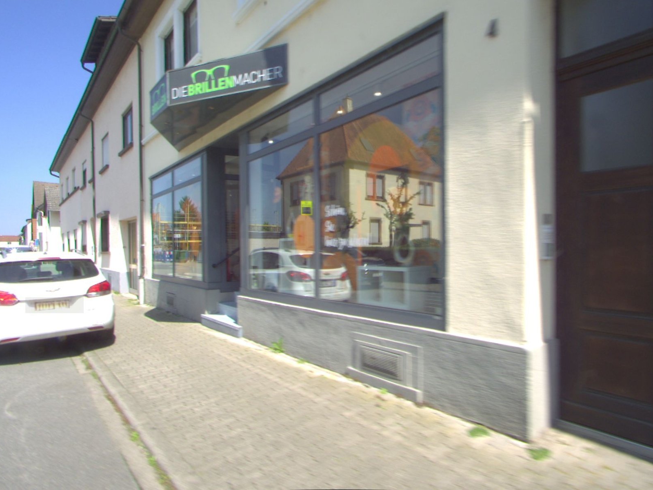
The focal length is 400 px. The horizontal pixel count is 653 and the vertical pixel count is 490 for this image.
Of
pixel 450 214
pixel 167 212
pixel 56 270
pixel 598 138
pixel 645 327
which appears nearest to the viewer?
pixel 645 327

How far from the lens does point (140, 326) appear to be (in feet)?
26.3

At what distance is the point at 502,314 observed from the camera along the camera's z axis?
9.71 ft

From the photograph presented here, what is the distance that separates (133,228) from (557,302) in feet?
44.4

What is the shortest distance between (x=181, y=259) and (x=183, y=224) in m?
1.64

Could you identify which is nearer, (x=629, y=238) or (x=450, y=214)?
(x=629, y=238)

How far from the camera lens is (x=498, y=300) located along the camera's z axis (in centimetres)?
297

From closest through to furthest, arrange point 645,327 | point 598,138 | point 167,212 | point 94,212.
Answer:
point 645,327 < point 598,138 < point 167,212 < point 94,212

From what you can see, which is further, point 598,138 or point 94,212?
point 94,212

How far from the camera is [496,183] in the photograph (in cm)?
300

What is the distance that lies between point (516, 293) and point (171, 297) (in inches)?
317

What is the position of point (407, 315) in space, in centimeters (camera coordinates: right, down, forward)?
(81, 67, 395)

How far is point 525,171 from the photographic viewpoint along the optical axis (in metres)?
2.83

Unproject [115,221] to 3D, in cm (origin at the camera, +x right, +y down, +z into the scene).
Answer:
(-753, -79, 1458)

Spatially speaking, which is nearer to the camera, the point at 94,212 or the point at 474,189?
the point at 474,189

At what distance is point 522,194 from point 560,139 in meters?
0.56

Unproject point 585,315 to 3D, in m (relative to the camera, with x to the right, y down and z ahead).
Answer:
(1.91, 0.50, 2.89)

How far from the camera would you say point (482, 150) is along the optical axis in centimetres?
308

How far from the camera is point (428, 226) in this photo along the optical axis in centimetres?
447

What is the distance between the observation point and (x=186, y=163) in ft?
28.1

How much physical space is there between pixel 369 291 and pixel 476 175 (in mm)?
1947

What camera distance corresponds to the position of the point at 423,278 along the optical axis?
13.5ft

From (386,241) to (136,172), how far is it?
32.9 ft
